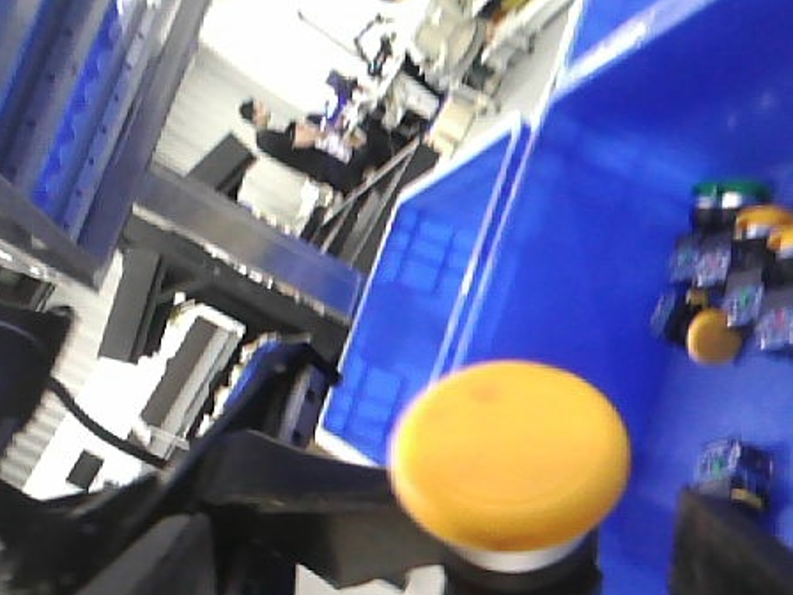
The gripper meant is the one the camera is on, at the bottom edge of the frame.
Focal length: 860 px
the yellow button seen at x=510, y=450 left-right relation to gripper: right
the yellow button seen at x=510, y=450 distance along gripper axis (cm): 2.5
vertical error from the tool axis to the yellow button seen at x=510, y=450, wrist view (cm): up by 0.5
